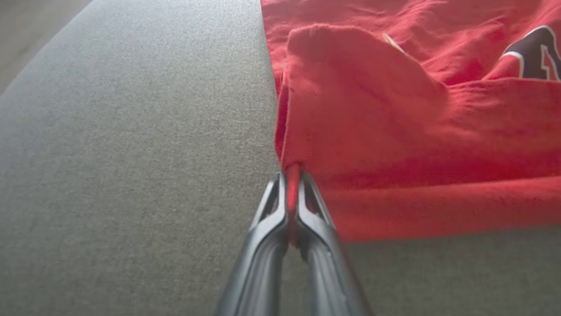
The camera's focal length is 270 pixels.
Point (115, 123) or point (311, 90), farther from camera? Tell me briefly. Answer: Point (115, 123) is the more distant one.
Estimate the camera's range to point (541, 156). Tell me briefly. Answer: Around 0.118 meters.
For this image, determine the depth of point (559, 191). Tell me briefly. Answer: I'd estimate 0.107 meters.
How far apart, point to point, are point (115, 123) and point (541, 156)? Tell me briefly. Answer: Best guess: 0.229 meters.
